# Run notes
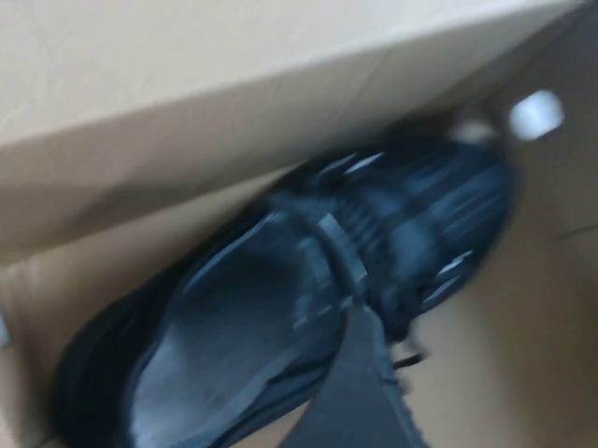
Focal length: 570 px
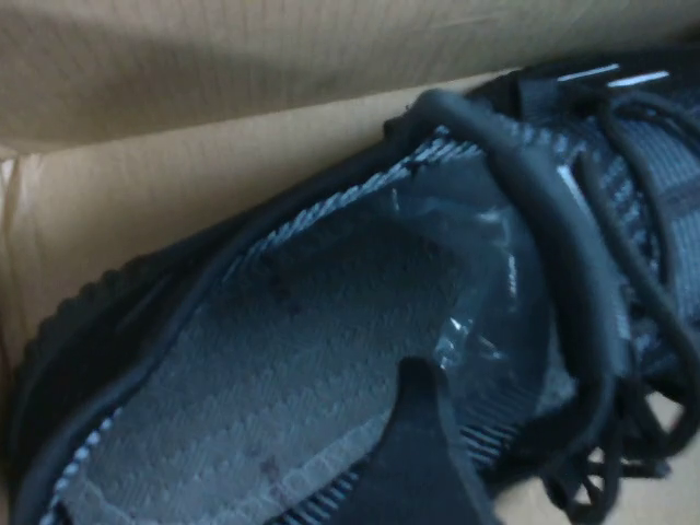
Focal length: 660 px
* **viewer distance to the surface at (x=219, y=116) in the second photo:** 20.7 cm.
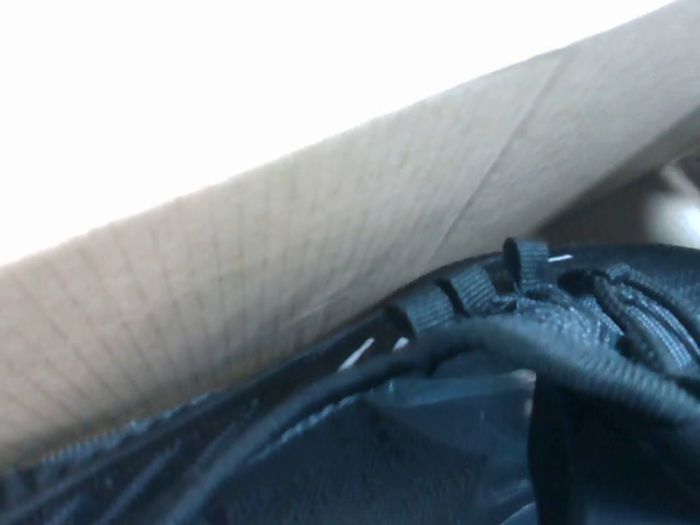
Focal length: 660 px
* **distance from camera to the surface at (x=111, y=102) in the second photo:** 18.0 cm.
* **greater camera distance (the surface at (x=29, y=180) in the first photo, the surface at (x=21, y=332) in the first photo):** The surface at (x=21, y=332) in the first photo.
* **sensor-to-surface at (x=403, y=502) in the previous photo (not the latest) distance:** 6.8 cm.
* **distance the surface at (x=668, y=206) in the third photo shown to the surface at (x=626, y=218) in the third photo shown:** 1.5 cm.
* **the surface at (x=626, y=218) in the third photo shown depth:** 23.5 cm.
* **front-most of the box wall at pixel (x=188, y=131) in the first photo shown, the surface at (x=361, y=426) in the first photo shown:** The surface at (x=361, y=426) in the first photo shown.
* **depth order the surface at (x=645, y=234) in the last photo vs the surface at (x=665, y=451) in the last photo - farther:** The surface at (x=645, y=234) in the last photo.
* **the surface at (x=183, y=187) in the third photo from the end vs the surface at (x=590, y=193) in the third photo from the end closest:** The surface at (x=183, y=187) in the third photo from the end.
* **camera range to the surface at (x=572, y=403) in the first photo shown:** 32.8 cm.
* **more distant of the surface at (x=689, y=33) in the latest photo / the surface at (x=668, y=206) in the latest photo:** The surface at (x=668, y=206) in the latest photo.
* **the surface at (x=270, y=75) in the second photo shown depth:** 18.3 cm.
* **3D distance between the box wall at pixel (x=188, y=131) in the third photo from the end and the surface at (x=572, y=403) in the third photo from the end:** 26.6 cm.
